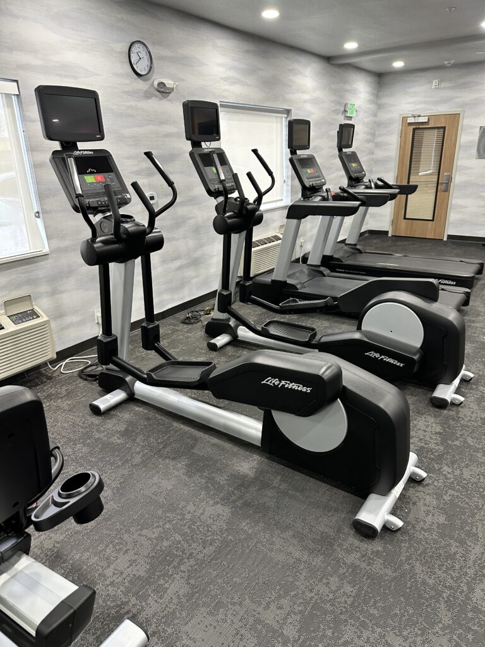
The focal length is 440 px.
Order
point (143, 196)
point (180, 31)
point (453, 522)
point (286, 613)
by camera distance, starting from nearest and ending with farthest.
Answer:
1. point (286, 613)
2. point (453, 522)
3. point (143, 196)
4. point (180, 31)

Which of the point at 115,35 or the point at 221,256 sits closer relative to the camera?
the point at 115,35

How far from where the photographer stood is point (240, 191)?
129 inches

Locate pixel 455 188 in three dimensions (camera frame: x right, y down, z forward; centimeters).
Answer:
(364, -231, 758)

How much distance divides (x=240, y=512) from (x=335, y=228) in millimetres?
4065

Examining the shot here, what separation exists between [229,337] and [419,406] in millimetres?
1641

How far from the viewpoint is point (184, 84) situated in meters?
4.20

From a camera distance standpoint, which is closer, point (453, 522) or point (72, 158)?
point (453, 522)

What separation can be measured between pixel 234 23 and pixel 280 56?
1.14 meters

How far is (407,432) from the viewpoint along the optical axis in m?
1.94

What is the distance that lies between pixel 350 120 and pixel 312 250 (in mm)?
3426

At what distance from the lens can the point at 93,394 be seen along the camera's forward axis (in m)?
3.08

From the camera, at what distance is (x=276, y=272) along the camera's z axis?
4445mm

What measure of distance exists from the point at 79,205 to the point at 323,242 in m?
3.20

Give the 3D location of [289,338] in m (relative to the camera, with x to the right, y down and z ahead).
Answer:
(0.36, 0.12, 3.38)

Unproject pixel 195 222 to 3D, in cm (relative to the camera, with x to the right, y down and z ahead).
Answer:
(-49, -105, 460)

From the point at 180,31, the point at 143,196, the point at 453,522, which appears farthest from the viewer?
the point at 180,31

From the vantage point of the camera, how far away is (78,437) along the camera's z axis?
260cm

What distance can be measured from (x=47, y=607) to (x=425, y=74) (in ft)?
28.6

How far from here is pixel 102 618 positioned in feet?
5.10

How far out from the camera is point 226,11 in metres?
4.06

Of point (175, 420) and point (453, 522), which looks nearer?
point (453, 522)

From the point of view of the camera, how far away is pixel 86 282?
364cm
